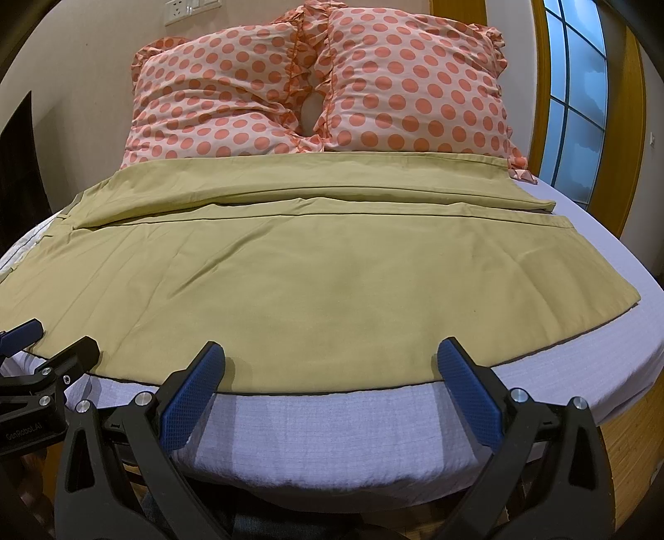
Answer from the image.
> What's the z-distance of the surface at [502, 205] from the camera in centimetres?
Approximately 29.8 cm.
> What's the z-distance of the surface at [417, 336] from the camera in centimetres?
Approximately 13.3 cm.
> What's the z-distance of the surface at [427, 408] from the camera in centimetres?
Approximately 10.0 cm.
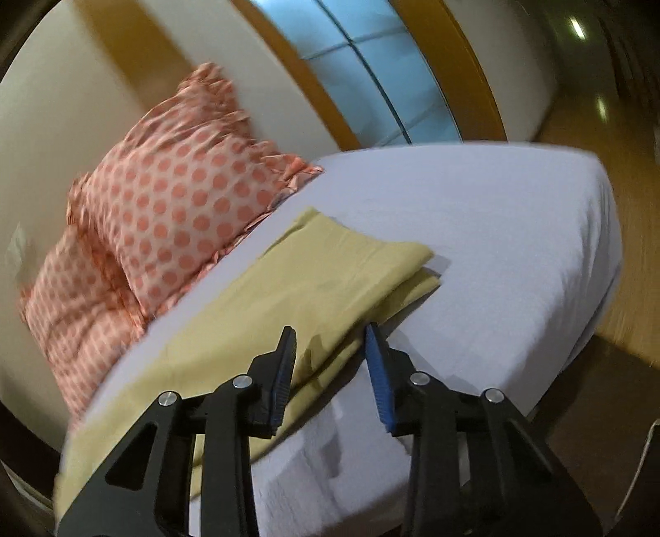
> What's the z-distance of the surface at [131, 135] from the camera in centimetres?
Approximately 35.6 cm.
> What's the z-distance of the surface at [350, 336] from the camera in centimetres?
Approximately 13.7 cm.
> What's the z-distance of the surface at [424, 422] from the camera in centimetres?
Approximately 5.8 cm.
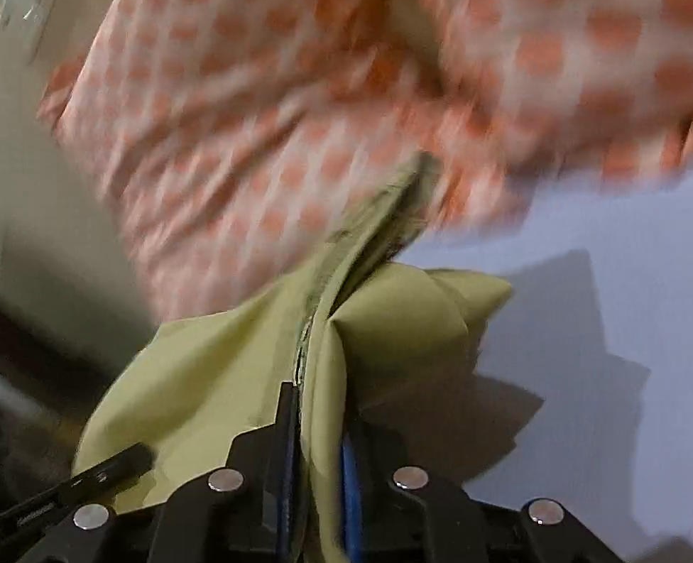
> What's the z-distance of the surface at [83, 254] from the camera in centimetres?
Approximately 80.6 cm.
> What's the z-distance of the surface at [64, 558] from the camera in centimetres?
Approximately 4.9 cm.
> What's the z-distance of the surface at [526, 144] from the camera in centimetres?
Approximately 22.7 cm.
